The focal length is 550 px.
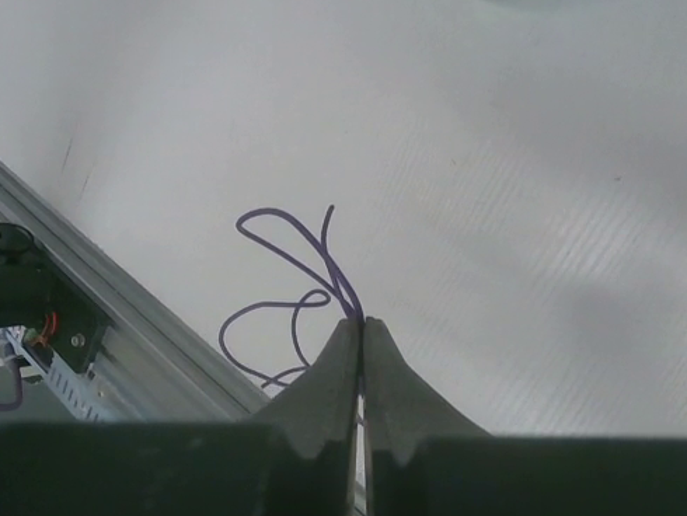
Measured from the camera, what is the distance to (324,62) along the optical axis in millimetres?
407

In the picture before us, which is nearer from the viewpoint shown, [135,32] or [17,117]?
[135,32]

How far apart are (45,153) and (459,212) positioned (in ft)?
1.503

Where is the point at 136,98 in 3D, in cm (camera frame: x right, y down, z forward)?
(-18.9, -14.6, 51.1)

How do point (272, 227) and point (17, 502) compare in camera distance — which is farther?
point (272, 227)

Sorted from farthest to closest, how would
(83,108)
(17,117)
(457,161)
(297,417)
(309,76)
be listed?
(17,117), (83,108), (309,76), (457,161), (297,417)

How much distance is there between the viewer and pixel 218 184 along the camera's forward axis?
1.507 feet

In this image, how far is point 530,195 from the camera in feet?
1.084

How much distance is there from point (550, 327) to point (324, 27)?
10.49 inches

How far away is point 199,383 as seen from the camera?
472 millimetres

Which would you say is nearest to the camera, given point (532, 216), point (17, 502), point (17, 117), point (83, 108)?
point (17, 502)

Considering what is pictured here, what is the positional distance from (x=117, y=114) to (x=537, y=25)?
384 millimetres

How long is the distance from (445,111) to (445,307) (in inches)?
5.07

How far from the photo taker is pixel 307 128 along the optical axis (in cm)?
41.4

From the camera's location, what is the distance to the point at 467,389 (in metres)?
0.349

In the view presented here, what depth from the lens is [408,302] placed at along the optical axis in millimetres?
371

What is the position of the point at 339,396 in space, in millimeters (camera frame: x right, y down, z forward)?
(-1, 23, 91)

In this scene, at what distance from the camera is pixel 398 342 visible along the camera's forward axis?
375mm

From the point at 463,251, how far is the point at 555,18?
0.150 meters

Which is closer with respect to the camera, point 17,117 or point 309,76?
point 309,76

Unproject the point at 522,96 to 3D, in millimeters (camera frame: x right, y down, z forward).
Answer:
(110, -99, 334)

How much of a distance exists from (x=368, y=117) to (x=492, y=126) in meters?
0.090

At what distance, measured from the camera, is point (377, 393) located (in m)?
0.094
